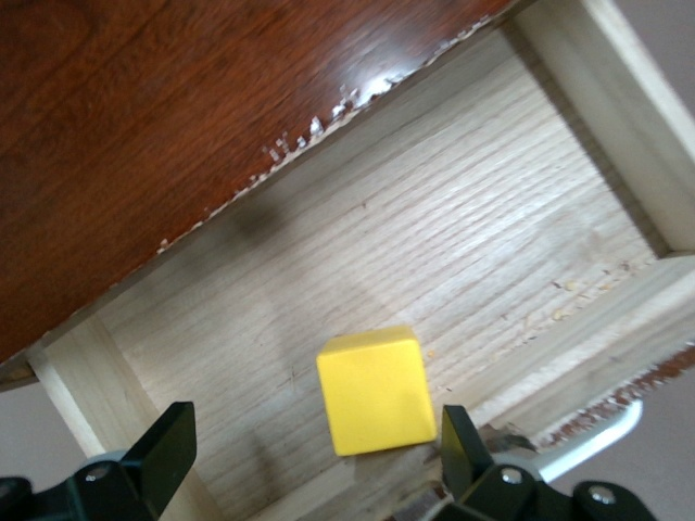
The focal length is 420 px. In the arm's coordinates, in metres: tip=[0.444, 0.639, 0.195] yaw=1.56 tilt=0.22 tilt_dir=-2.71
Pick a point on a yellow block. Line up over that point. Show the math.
Yellow block: pixel (377, 401)
Going straight down, the gripper lands at: (334, 394)
Offset right in the picture ≈ 0.020 m
Offset up in the picture ≈ -0.003 m
Picture right, in the arm's axes = (cos(yaw), sin(yaw)) = (cos(1.56), sin(1.56)) = (0.011, 1.000)
Picture up, in the arm's axes = (-sin(yaw), cos(yaw)) = (-1.000, 0.011)
Move = offset right × picture right + offset up × picture up = 0.020 × (0.011, 1.000) + (-0.003) × (-1.000, 0.011) = (0.003, 0.020) m
New position = tip + move = (0.444, 0.639) + (0.003, 0.020) = (0.447, 0.659) m
Distance to move = √(0.003² + 0.020²) = 0.02022 m
Lined up to begin with (within 0.02 m)? 0.02022 ≥ 0.02, so no
